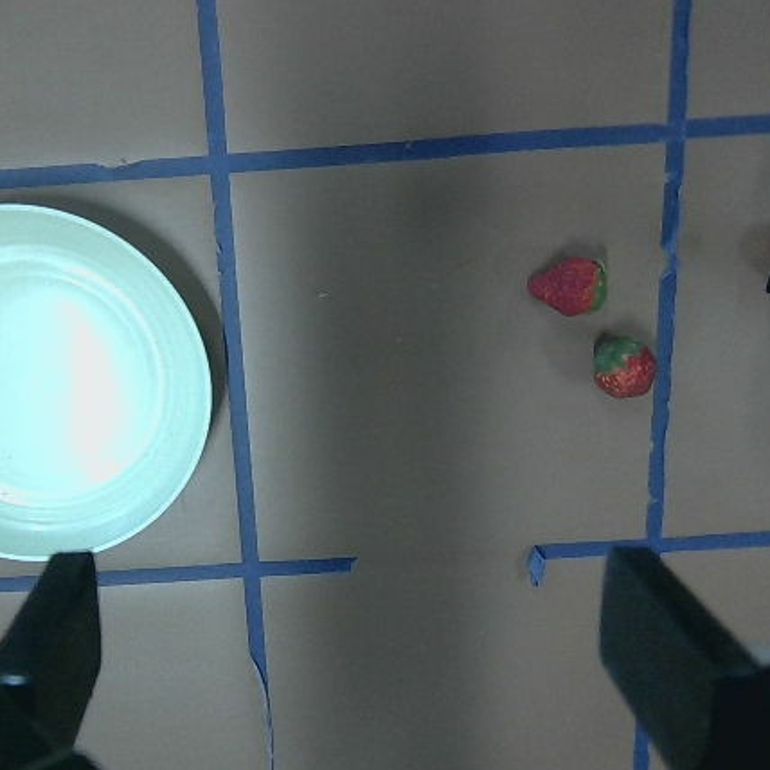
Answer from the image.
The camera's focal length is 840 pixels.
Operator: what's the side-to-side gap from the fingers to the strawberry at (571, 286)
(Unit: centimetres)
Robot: right by 12.6 cm
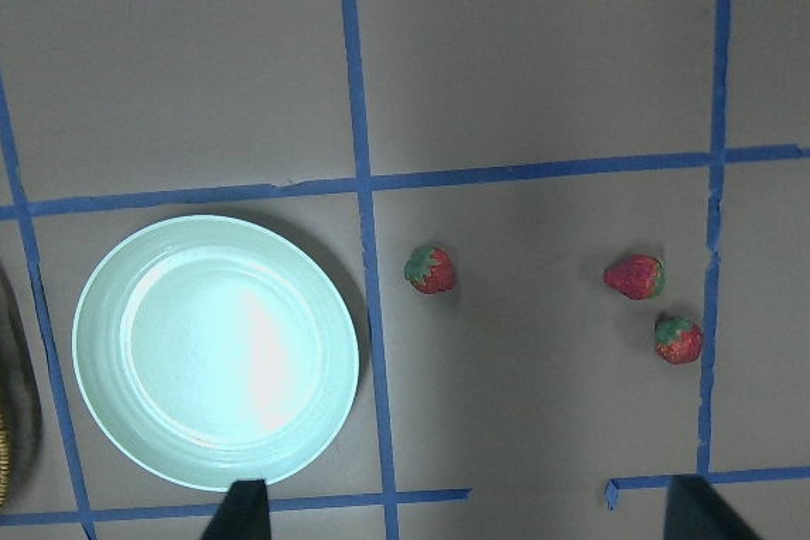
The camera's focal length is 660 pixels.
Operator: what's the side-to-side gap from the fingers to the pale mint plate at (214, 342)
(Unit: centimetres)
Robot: left by 16.4 cm
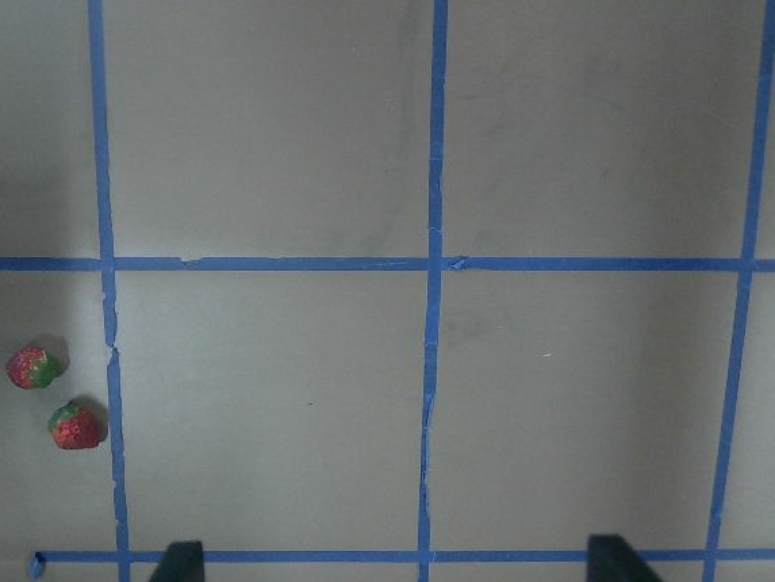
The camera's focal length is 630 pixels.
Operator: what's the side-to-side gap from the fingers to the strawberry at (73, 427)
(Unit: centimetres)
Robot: left by 21.4 cm
